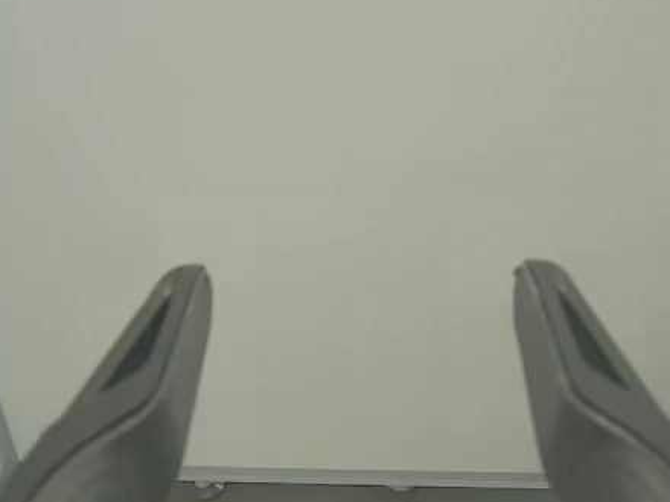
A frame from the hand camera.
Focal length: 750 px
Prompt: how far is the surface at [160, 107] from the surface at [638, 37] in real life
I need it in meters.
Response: 0.431 m.

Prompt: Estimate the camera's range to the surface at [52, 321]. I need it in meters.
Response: 0.826 m.

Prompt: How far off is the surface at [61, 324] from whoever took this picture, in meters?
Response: 0.826 m.

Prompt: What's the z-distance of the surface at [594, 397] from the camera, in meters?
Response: 0.081 m.

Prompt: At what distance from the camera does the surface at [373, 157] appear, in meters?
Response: 0.686 m.

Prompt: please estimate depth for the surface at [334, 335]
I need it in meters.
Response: 0.777 m.

